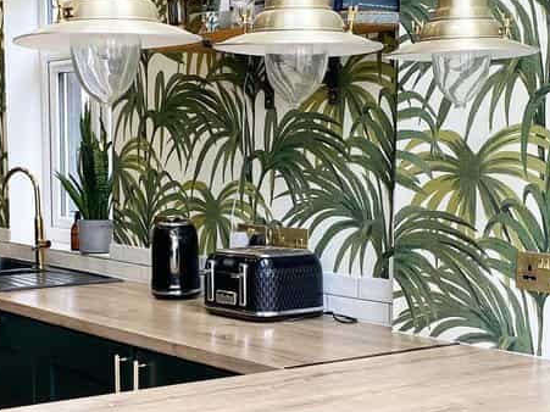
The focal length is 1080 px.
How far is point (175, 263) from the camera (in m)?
3.24
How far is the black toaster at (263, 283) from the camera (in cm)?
285.7
